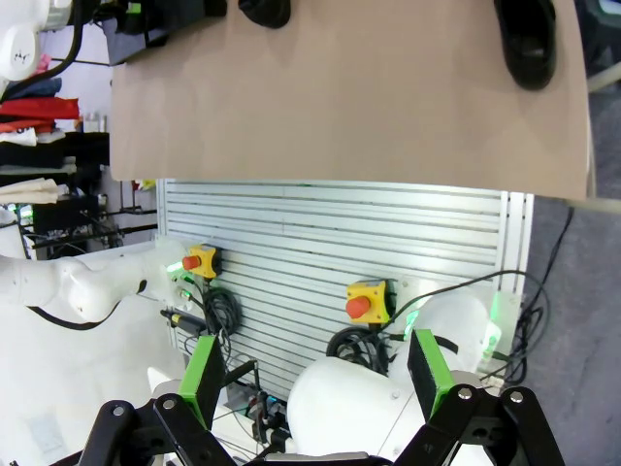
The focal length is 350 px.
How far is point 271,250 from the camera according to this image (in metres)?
0.857

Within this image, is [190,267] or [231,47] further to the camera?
[190,267]

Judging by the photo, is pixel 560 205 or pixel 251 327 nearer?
pixel 251 327

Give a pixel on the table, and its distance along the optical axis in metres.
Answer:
(350, 97), 0.535 metres

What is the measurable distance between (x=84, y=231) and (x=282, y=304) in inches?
124.81

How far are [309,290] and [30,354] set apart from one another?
1662 mm

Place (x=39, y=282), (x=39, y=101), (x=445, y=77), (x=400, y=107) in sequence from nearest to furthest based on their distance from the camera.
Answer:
(x=445, y=77) → (x=400, y=107) → (x=39, y=282) → (x=39, y=101)

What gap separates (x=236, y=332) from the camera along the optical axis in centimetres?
98.0

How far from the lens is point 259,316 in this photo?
0.920m

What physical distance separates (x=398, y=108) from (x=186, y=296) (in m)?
0.781

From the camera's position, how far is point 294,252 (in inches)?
32.35

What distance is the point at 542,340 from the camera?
1162 millimetres

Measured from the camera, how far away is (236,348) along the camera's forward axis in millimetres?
993

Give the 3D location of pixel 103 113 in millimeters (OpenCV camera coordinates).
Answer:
(-1834, -1135, 2620)

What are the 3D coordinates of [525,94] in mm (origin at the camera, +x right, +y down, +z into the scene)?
(297, -201, 391)

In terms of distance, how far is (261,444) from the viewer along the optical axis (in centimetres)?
85.2

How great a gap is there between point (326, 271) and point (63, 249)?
3.347 m

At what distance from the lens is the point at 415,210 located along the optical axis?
0.647 metres
